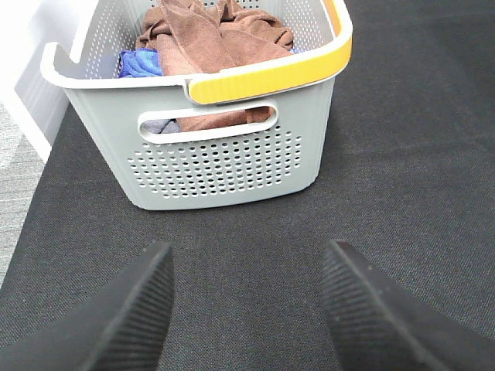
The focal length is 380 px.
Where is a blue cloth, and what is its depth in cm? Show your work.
Location: (140, 63)
Edge pixels: (121, 63), (159, 62)
Apparent size = √((159 − 121)² + (63 − 62)²) = 38 px
Actual size ≈ 5.2 cm
Distance from the camera = focal length × actual size / apparent size = 380 × 5.2 / 38 = 52.0 cm
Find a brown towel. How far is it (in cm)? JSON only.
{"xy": [196, 39], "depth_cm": 50.6}
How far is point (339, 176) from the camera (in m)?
0.46
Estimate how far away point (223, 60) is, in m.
0.48
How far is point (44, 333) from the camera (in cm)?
7.0
